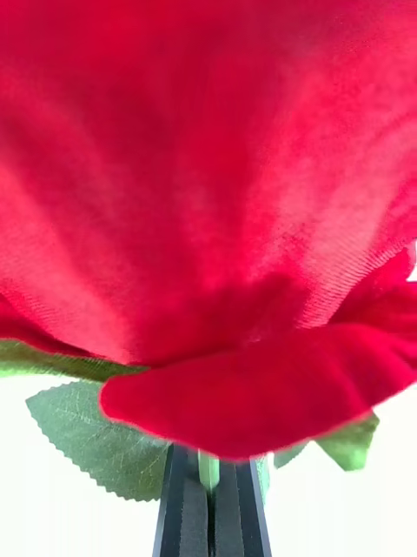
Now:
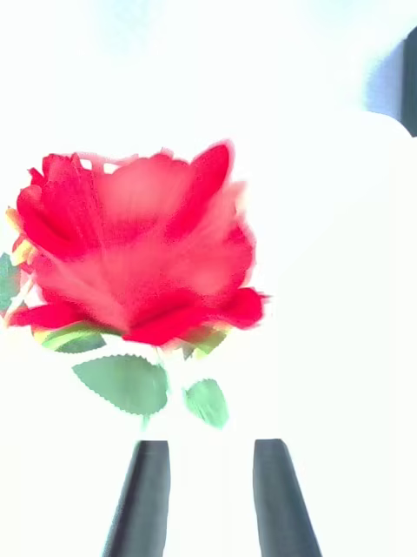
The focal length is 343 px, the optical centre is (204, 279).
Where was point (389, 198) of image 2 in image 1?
out of view
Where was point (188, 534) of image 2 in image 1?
out of view
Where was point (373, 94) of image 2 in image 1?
out of view
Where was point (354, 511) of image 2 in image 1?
out of view
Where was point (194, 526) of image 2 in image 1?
out of view
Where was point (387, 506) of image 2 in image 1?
out of view
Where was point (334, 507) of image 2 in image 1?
out of view
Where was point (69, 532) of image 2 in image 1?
out of view
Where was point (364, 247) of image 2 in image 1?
out of view
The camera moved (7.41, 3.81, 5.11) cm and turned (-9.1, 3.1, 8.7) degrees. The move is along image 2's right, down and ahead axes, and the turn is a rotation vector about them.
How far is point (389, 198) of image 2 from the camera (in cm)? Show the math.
Match in image 1: out of view, so can't triangulate
Depth by eye ~ 40.4 cm
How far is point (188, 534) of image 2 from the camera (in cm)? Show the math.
Match in image 1: out of view, so can't triangulate
Depth by eye ~ 27.8 cm
